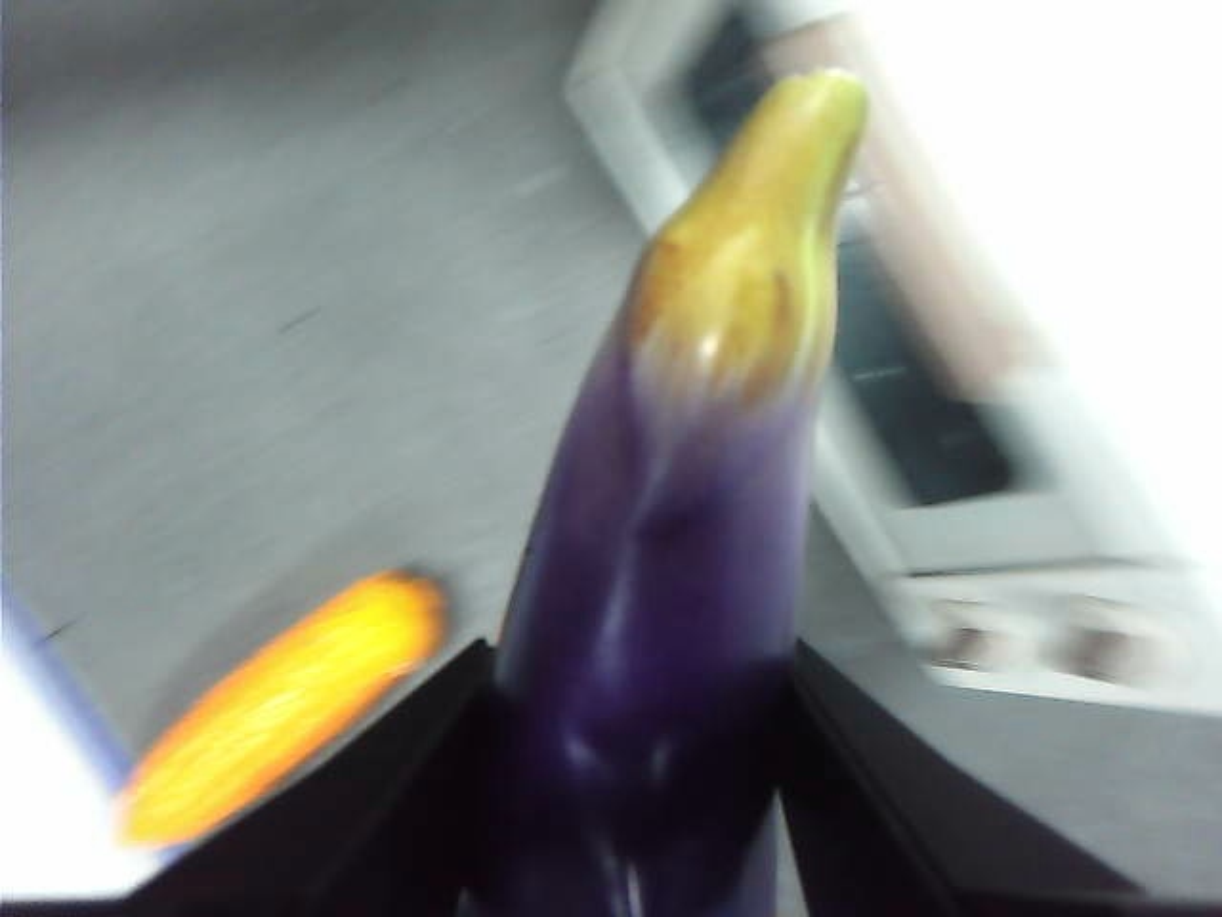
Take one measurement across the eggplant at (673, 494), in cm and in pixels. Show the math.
True size ≈ 3.0 cm
Endpoints: (549, 480), (807, 510)
Apparent size = √((807 − 549)² + (510 − 480)²) = 260 px
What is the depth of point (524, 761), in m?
0.089
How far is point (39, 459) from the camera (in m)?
0.353
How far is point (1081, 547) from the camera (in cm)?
31.1
